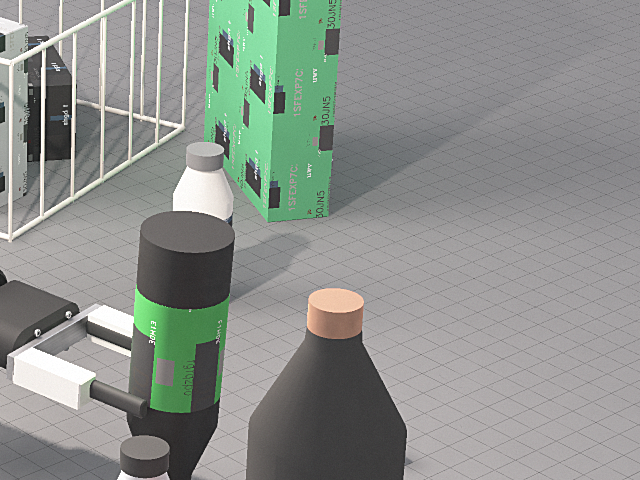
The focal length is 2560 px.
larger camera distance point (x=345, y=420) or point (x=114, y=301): Point (x=114, y=301).
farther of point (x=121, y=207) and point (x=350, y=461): Point (x=121, y=207).
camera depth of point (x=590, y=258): 2.2 m.
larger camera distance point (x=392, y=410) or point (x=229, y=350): Point (x=229, y=350).
